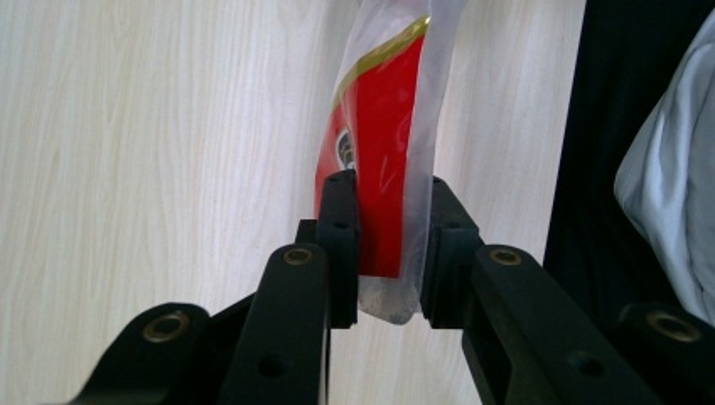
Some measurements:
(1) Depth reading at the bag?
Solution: Approximately 0.086 meters
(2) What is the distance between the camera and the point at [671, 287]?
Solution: Approximately 0.330 meters
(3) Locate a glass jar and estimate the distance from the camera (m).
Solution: Can't see any glass jar
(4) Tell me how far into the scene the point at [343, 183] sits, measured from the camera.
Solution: Approximately 0.115 meters
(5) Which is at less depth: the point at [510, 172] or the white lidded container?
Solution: Not in view
